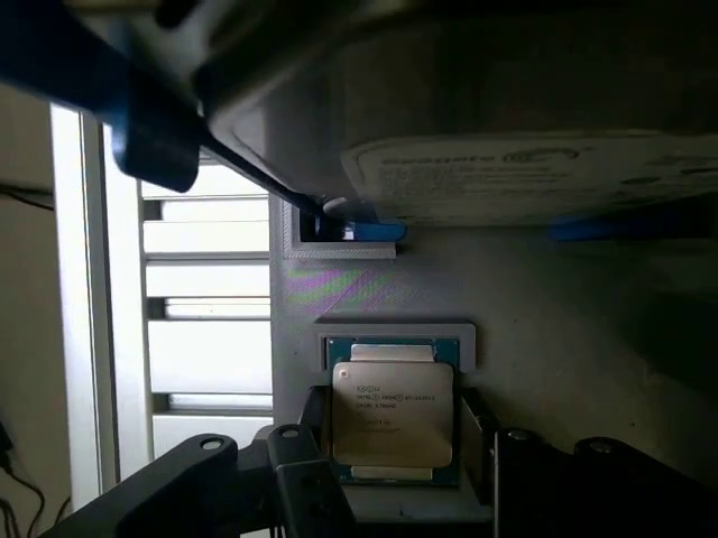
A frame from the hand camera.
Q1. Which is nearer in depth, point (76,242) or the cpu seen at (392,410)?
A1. cpu seen at (392,410)

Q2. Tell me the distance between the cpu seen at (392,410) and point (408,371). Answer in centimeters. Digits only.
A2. 1.5

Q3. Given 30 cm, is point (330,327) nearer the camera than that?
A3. yep

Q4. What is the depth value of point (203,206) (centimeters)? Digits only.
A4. 17.6

